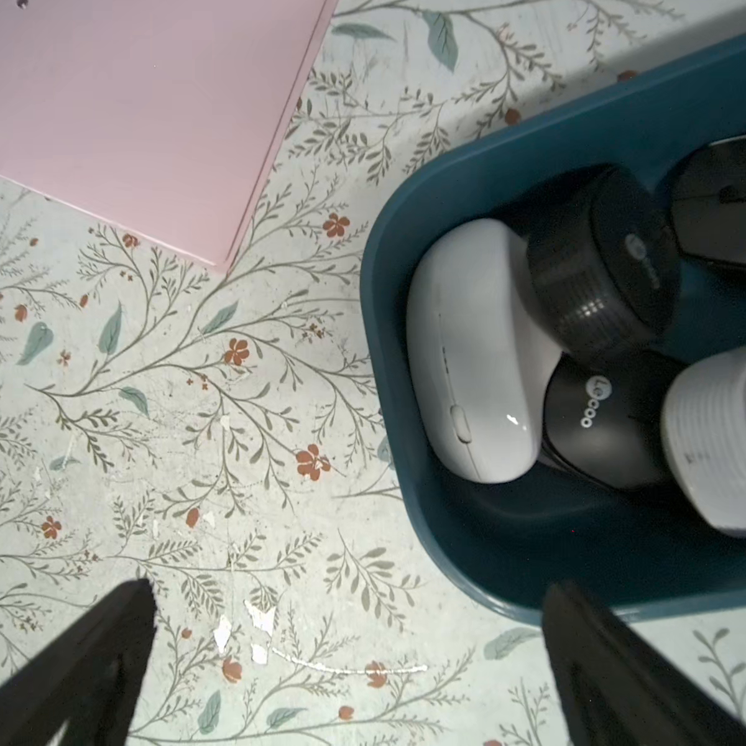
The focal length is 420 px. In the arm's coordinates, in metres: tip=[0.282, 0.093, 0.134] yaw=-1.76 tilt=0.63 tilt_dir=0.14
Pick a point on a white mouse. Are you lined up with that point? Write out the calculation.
White mouse: at (485, 355)
Going straight down, the gripper lands at: (411, 503)
Gap right in the image ≈ 0.036 m
Gap up in the image ≈ 0.064 m
Image right, in the arm's axes = (cos(yaw), sin(yaw)) = (cos(-1.76), sin(-1.76)) = (-0.188, -0.982)
Image up, in the arm's axes = (-sin(yaw), cos(yaw)) = (0.982, -0.188)
Move = gap right × image right + gap up × image up = 0.036 × (-0.188, -0.982) + 0.064 × (0.982, -0.188) = (0.056, -0.047) m
Target = tip + move = (0.282, 0.093) + (0.056, -0.047) = (0.338, 0.046) m
Distance to move = √(0.056² + (-0.047)²) = 0.073 m
Lined up (within 0.02 m)? 0.073 ≥ 0.02, so no
